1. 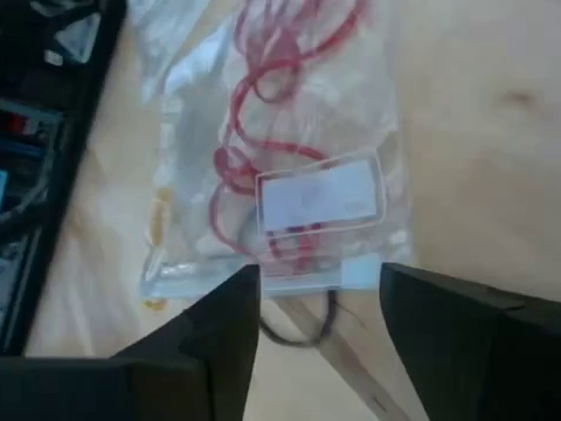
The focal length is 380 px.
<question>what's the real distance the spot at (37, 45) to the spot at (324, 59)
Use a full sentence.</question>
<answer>The segment joining the spot at (37, 45) and the spot at (324, 59) has a length of 13.2in.</answer>
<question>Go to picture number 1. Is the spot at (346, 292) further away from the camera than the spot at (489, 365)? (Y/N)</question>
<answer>Y</answer>
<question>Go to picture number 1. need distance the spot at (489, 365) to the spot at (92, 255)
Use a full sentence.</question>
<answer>distance from the spot at (489, 365) to the spot at (92, 255) is roughly 13.5in</answer>
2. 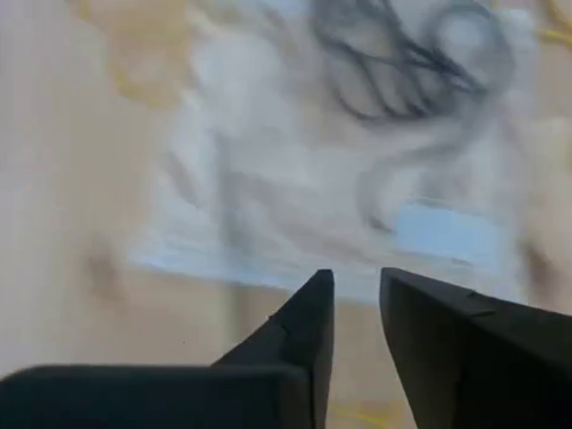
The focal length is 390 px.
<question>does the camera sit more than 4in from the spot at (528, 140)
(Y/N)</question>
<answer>Y</answer>
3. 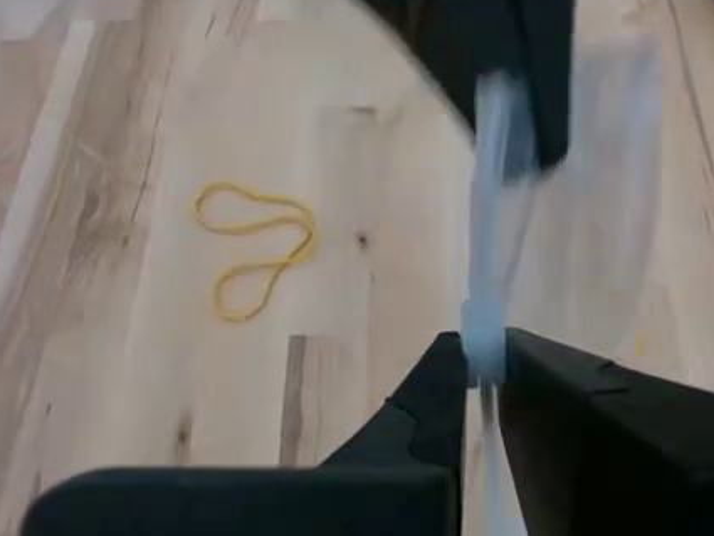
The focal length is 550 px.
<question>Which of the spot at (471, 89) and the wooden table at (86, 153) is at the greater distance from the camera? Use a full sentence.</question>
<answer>Of the spot at (471, 89) and the wooden table at (86, 153), the more distant from the viewpoint is the wooden table at (86, 153).</answer>
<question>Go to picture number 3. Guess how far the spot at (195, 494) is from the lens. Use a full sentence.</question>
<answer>The distance between the lens and the spot at (195, 494) is 1.5in.</answer>
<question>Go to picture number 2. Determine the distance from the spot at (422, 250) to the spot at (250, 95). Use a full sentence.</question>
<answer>The distance of the spot at (422, 250) from the spot at (250, 95) is about 4.2in.</answer>
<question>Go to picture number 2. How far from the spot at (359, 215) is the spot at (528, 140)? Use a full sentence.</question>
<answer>As the crow flies, the spot at (528, 140) to the spot at (359, 215) is 3.6in.</answer>
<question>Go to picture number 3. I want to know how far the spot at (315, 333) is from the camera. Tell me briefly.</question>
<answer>The spot at (315, 333) lies at roughly 12.1in from the camera.</answer>
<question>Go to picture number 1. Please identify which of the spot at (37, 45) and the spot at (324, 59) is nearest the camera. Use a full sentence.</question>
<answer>Between the spot at (324, 59) and the spot at (37, 45), the nearer to the camera turns out to be the spot at (324, 59).</answer>
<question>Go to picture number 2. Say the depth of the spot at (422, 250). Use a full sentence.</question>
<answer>Seen from the camera, the spot at (422, 250) lies at a depth of 6.5in.</answer>
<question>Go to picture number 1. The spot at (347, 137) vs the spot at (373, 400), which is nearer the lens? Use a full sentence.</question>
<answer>Depth-wise, of the spot at (347, 137) and the spot at (373, 400), the nearer is the spot at (373, 400).</answer>
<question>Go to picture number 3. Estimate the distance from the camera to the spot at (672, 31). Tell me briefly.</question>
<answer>The camera is separated from the spot at (672, 31) by 14.4in.</answer>
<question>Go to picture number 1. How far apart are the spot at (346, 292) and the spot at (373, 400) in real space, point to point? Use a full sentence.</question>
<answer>The 3D distance between the spot at (346, 292) and the spot at (373, 400) comes to 1.4in.</answer>
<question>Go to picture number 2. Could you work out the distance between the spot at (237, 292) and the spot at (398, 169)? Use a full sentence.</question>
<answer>The spot at (398, 169) lies at a distance from the spot at (237, 292) of about 3.5in.</answer>
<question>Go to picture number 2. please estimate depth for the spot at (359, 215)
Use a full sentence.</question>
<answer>The camera sees the spot at (359, 215) at a depth of 6.7in.</answer>
